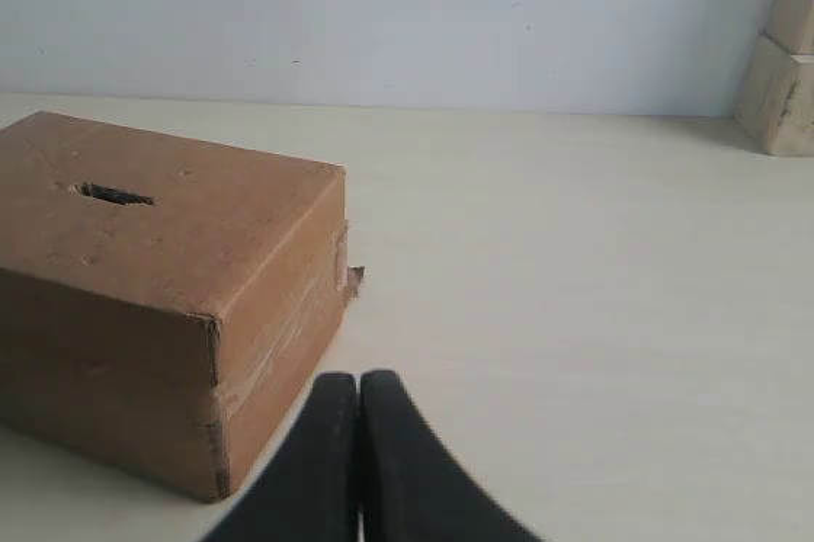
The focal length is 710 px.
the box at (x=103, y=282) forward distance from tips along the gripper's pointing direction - 15.1 centimetres
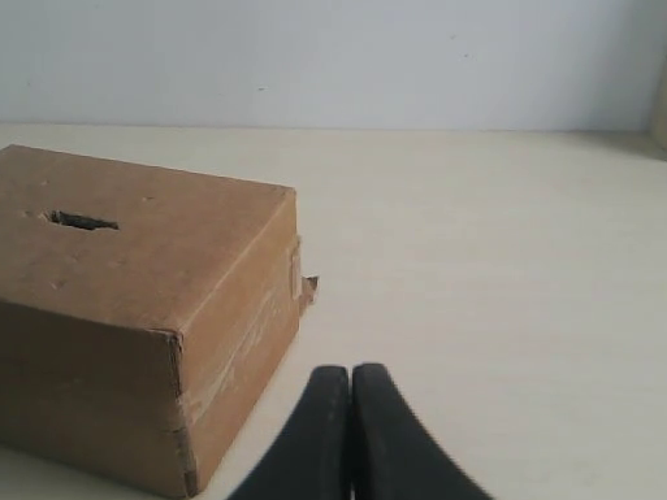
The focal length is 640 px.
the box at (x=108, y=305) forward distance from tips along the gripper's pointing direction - 13.8 centimetres
